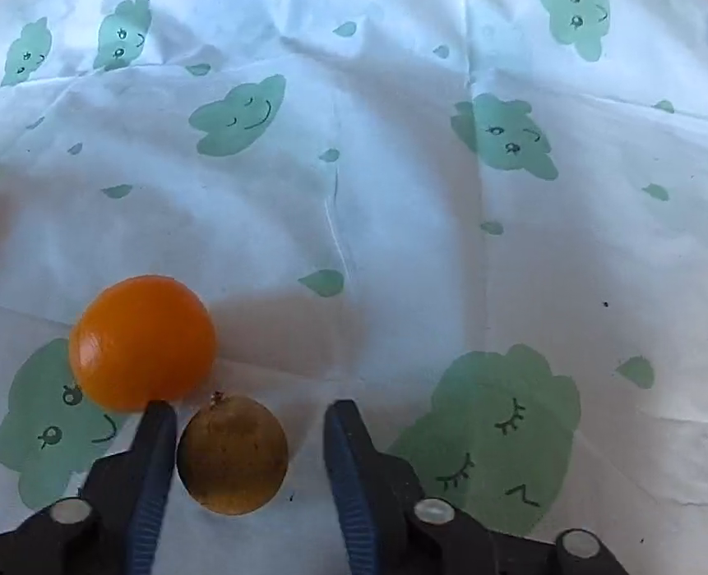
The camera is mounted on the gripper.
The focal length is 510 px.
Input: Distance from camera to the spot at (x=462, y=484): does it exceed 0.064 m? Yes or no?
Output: Yes
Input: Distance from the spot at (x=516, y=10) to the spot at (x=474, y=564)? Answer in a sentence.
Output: It comes to 0.273 m.
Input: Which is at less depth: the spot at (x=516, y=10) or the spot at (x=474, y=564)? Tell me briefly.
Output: The spot at (x=474, y=564), it seems.
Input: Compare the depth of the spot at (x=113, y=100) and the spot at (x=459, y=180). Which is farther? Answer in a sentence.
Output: The spot at (x=113, y=100) is farther.
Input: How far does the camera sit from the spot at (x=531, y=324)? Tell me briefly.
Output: 0.145 m, roughly.
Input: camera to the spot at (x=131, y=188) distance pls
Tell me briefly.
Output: 0.192 m or so.
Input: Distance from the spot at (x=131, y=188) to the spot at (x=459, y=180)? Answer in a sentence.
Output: I get 0.132 m.
